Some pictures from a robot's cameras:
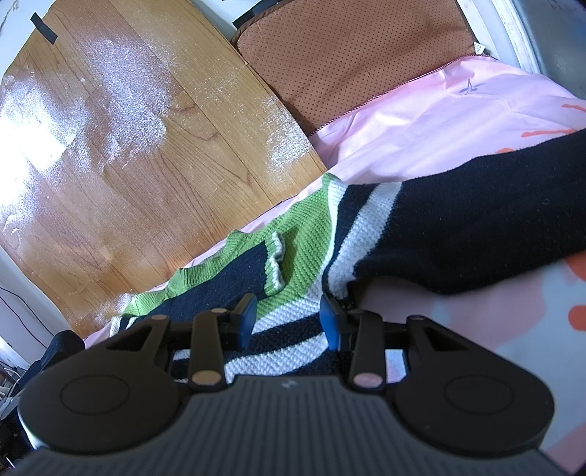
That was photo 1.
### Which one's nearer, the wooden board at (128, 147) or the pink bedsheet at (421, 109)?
The pink bedsheet.

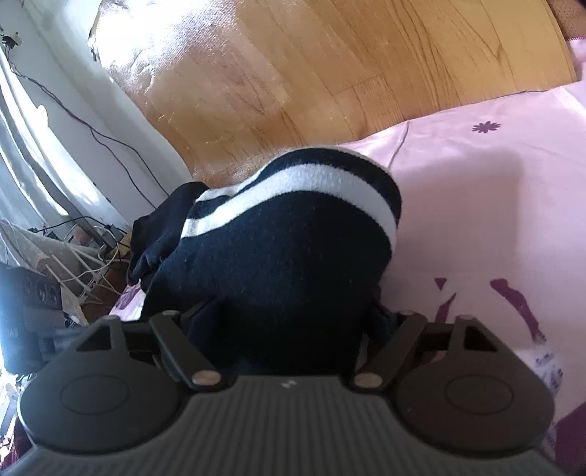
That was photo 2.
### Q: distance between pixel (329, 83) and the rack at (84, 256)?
84.7 cm.

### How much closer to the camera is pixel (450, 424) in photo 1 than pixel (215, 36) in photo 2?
35.8 cm.

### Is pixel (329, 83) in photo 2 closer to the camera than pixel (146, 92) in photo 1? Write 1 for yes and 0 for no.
0

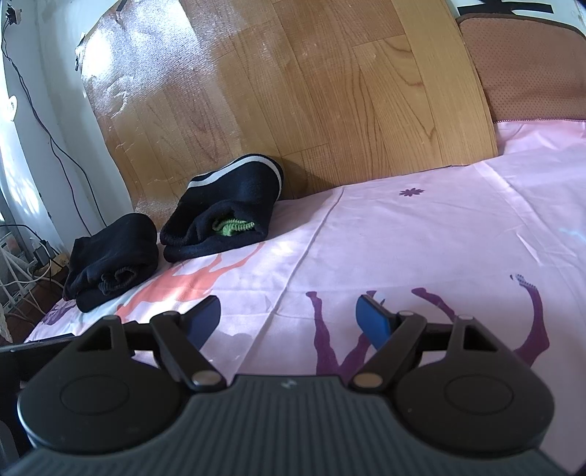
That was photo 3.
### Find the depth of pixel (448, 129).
36.8 cm.

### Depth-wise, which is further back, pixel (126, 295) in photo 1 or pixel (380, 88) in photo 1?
Pixel (126, 295) in photo 1.

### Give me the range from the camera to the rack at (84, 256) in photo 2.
71.6 cm.

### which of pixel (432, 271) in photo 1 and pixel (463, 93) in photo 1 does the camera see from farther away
Pixel (463, 93) in photo 1.

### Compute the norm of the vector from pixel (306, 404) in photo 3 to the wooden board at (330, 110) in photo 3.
45.4 cm.

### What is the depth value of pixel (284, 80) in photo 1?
33.4 cm.

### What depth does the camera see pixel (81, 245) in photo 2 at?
72.4 cm.

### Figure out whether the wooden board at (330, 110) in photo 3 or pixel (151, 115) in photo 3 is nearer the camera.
The wooden board at (330, 110) in photo 3.

